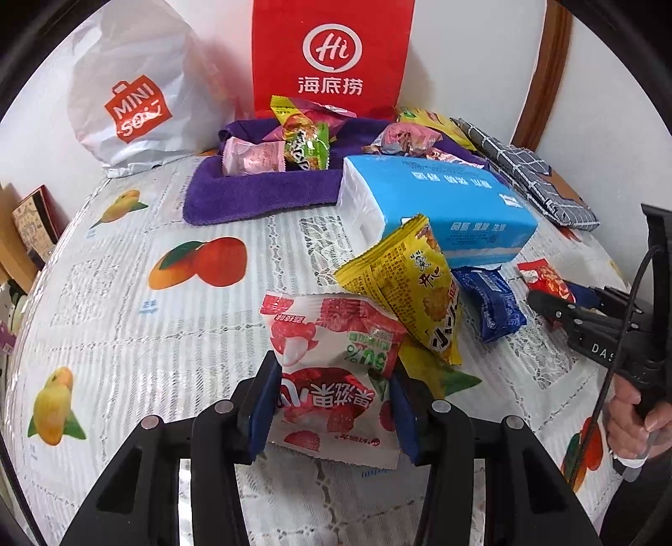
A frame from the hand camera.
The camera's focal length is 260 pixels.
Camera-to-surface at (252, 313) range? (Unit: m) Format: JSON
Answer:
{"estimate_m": 0.155}
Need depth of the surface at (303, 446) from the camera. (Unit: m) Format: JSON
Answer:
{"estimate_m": 0.092}
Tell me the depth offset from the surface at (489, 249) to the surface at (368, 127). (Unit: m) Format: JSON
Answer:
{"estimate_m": 0.167}
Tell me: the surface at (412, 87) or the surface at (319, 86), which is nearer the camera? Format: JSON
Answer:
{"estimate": "surface at (319, 86)"}
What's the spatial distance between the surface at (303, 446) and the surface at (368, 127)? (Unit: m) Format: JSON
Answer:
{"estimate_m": 0.415}
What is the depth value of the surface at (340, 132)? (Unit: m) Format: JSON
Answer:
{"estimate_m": 0.341}
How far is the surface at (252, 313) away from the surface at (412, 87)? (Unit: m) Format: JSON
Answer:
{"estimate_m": 0.540}
